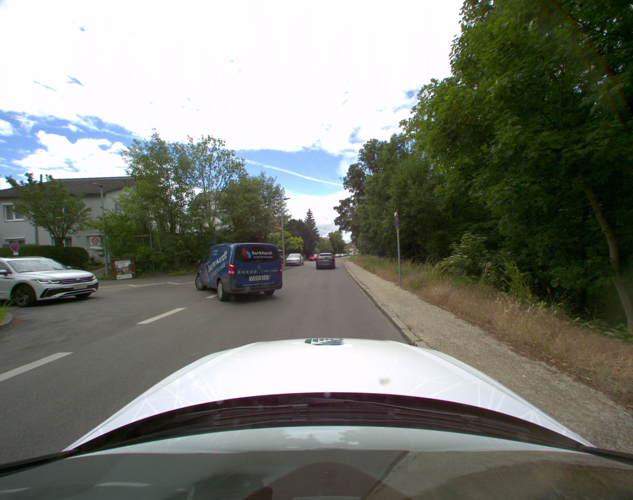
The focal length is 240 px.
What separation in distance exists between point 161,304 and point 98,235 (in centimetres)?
1785

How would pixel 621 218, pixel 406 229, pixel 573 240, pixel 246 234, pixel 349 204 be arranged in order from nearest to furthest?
1. pixel 621 218
2. pixel 573 240
3. pixel 406 229
4. pixel 246 234
5. pixel 349 204

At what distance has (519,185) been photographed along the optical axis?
463 cm

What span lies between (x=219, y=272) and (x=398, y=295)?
578cm

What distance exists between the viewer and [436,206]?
1275 cm

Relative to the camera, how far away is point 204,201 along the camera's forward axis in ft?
55.4

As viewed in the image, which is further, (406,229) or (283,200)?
(283,200)

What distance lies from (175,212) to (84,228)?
5.66 m

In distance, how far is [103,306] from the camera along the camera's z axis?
24.4 feet

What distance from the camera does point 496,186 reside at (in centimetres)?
482

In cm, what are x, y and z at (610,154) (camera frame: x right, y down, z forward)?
(464, -148, 380)

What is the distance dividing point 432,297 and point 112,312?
29.0ft

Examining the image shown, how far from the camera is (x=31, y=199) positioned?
15.9m

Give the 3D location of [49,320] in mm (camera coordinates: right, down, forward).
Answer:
(-6673, 1740, 5825)

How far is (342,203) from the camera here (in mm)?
70093

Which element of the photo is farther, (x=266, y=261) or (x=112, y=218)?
(x=112, y=218)

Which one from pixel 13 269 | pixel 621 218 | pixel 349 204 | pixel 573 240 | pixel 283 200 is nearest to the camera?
pixel 621 218

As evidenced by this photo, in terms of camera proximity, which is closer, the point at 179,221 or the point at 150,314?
the point at 150,314

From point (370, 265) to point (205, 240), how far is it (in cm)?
1261

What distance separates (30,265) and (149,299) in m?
5.06

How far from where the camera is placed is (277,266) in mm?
7708

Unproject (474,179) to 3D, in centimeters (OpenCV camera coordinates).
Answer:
(358, -159, 552)

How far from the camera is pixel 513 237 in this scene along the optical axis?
440 inches
